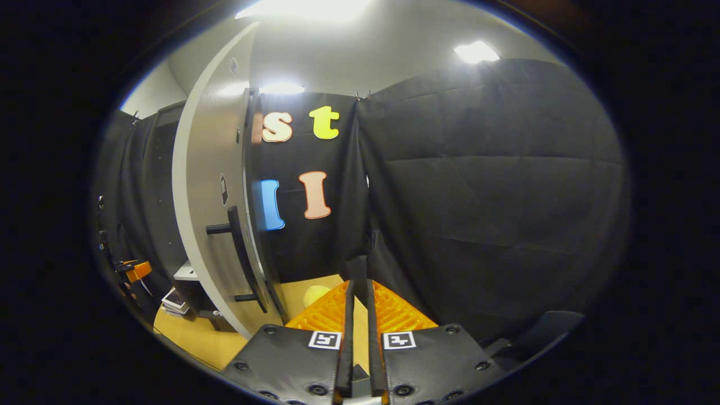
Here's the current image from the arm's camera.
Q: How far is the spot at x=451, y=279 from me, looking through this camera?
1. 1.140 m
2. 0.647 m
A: 2.
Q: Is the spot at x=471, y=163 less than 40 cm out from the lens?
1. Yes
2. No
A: 2.
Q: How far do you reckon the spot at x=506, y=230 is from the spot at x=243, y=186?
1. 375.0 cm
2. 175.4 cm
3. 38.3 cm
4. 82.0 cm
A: 4.
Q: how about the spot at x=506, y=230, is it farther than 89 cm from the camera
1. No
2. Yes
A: 1.
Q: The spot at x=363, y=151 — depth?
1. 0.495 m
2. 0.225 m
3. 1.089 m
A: 3.
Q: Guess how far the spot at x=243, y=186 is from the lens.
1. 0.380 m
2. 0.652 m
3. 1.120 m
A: 1.
